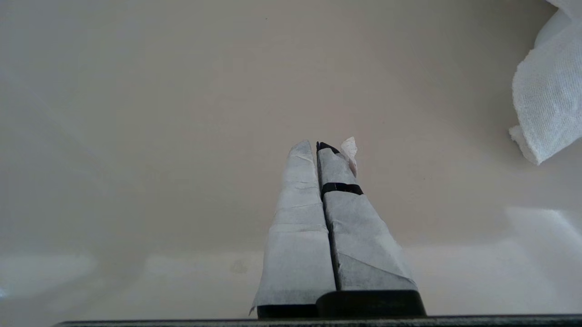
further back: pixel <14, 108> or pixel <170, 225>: Pixel <14, 108>.
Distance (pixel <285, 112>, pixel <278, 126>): 11mm.
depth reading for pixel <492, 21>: 233mm.
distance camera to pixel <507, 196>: 187mm.
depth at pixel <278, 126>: 202mm.
